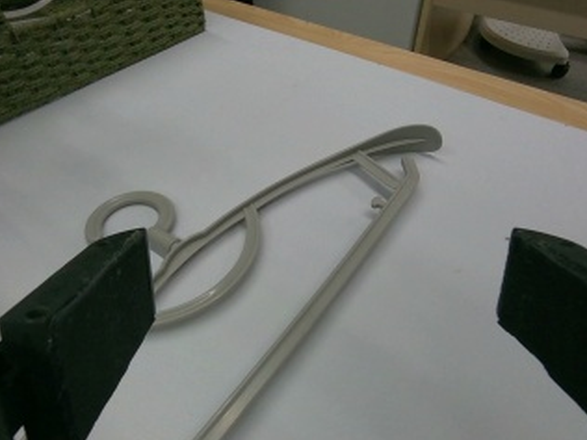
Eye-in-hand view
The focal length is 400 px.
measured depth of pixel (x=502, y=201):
31.0 cm.
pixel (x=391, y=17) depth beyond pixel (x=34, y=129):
104.8 cm.
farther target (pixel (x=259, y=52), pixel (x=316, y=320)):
Pixel (x=259, y=52).
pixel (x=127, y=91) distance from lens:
42.7 cm.
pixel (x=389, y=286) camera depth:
25.8 cm.
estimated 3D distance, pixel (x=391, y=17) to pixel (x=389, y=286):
142.5 cm.
